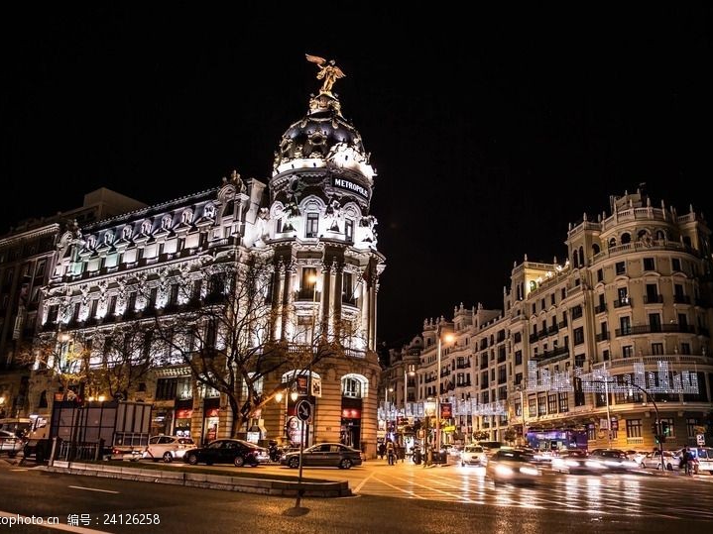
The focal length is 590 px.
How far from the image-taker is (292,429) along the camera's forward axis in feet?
66.4

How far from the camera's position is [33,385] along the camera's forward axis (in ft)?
221

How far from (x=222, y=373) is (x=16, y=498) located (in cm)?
2958

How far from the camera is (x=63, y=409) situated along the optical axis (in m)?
31.0

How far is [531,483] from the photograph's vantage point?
76.7ft

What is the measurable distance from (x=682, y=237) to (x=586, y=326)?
14.5 meters

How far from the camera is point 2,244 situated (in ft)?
270

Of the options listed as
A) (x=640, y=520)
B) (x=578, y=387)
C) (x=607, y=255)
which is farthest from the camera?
(x=607, y=255)

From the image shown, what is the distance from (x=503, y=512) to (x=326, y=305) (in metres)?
39.2

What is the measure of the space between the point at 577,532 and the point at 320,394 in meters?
39.4

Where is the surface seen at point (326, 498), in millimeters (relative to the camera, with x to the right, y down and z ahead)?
(-789, 6336, 16258)

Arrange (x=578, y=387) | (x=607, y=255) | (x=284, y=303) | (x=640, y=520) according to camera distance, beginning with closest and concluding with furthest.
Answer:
1. (x=640, y=520)
2. (x=578, y=387)
3. (x=284, y=303)
4. (x=607, y=255)

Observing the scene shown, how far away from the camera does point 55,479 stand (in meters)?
20.8

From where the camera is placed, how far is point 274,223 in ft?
184

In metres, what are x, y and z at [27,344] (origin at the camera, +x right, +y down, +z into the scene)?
(-37.09, 8.76, 70.49)

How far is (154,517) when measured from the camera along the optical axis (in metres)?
11.9

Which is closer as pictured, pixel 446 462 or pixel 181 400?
pixel 446 462

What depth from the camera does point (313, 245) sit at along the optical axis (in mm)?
53476

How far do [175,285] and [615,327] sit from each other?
44.9 meters

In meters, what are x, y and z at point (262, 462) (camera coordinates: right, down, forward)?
(-5.49, 11.52, 35.44)

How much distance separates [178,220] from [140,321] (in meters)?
11.7

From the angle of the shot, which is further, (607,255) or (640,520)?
(607,255)

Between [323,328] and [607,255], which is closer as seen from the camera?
[323,328]
